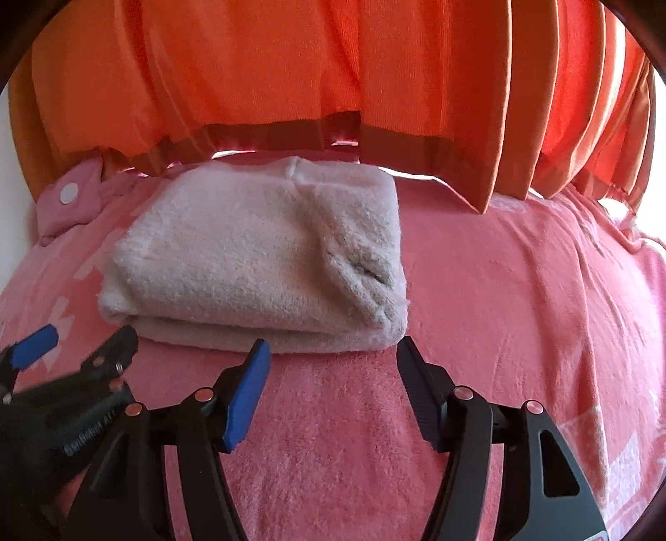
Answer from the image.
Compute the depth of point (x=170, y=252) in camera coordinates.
Point (x=170, y=252) sits about 6.4 in away.
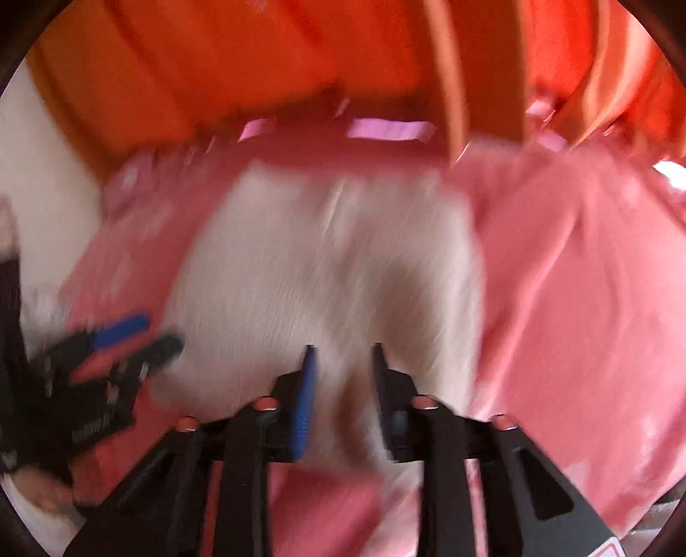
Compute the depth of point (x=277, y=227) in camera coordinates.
Point (x=277, y=227) sits about 9.6 in away.
